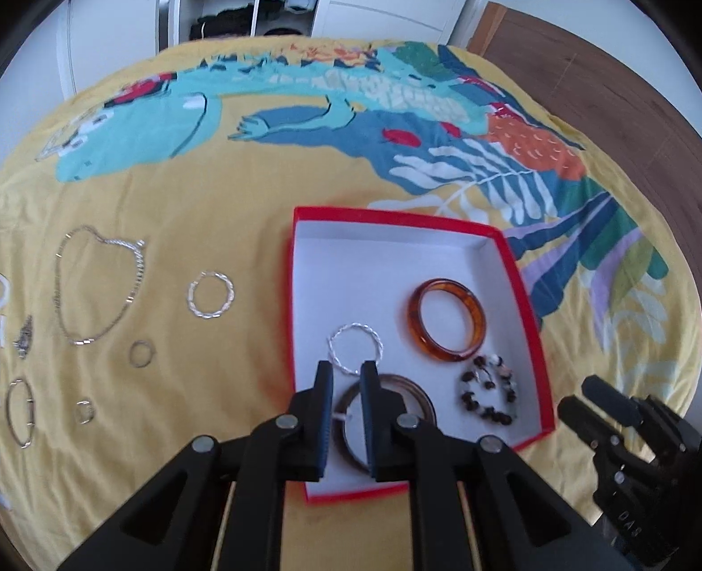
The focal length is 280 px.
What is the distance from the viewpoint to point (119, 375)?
0.468ft

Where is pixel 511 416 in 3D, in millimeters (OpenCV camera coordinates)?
(145, 115, 195)

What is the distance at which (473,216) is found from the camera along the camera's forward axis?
0.955ft

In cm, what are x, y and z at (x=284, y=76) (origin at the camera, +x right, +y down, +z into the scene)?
(-13.6, -43.9, 43.8)

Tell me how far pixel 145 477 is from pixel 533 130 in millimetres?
818

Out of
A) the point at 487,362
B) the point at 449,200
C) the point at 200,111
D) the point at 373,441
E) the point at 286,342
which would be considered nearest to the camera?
the point at 373,441

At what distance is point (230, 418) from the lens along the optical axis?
154mm

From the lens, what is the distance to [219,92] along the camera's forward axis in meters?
0.364

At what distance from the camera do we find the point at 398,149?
349mm

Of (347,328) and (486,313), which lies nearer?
(347,328)

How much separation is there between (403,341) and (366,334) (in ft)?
0.098

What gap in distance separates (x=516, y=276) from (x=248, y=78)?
1.927 ft

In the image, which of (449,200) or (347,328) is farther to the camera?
(449,200)

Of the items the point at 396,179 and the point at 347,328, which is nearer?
the point at 347,328

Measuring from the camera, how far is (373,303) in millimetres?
221

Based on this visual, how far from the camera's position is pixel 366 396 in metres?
0.095

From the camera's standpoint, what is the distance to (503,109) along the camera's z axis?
0.516m

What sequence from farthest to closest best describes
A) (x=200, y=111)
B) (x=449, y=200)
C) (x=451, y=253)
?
(x=200, y=111), (x=449, y=200), (x=451, y=253)

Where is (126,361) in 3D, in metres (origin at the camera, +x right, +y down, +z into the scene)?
(-0.170, 0.055, 0.150)

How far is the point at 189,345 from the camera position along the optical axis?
0.563 ft

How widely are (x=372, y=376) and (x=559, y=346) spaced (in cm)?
25.9

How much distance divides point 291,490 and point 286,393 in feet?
0.223

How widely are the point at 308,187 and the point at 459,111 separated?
1.607 ft
